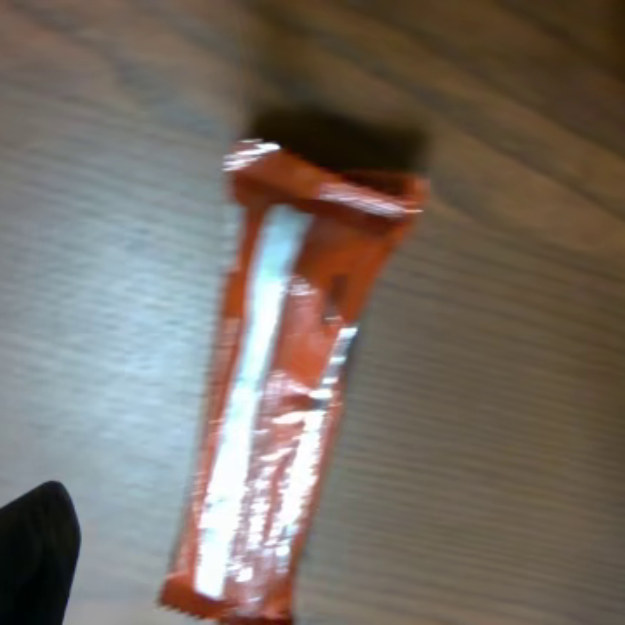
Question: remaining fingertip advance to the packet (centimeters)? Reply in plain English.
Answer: Around 6.9 cm to go.

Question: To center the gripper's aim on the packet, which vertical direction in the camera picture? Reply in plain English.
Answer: Move the hand up.

